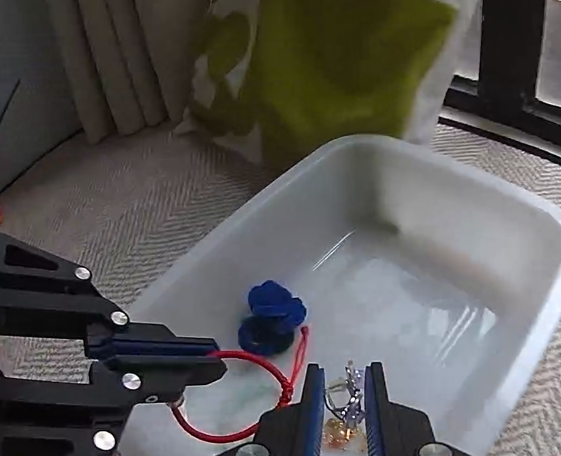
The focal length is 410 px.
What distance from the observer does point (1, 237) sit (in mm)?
149

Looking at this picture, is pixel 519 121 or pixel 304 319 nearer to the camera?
pixel 304 319

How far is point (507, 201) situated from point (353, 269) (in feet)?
0.42

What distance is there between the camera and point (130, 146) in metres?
0.59

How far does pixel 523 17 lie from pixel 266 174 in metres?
0.34

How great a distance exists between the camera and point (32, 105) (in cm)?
61.7

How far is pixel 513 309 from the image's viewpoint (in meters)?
0.25

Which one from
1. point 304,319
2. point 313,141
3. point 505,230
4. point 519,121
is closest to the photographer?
point 505,230

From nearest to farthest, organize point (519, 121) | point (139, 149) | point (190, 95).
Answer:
1. point (519, 121)
2. point (190, 95)
3. point (139, 149)

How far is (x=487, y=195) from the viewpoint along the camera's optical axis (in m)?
0.26

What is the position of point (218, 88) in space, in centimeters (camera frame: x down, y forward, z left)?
(-15.9, 44.8, 7.3)

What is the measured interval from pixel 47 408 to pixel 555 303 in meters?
0.24

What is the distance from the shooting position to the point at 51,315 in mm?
142

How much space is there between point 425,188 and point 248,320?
162 millimetres

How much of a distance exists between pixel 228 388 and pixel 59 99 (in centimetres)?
63.8

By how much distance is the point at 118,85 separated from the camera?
56.9cm

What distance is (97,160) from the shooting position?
58.7 centimetres

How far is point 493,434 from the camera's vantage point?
0.14 meters

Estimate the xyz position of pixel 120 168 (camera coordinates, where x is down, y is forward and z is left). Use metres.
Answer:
(-0.086, 0.544, 0.226)

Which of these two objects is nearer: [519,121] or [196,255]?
[196,255]

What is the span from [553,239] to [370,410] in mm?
199

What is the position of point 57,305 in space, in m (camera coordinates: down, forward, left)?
(0.028, 0.145, 0.091)

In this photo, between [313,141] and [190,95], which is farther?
[190,95]
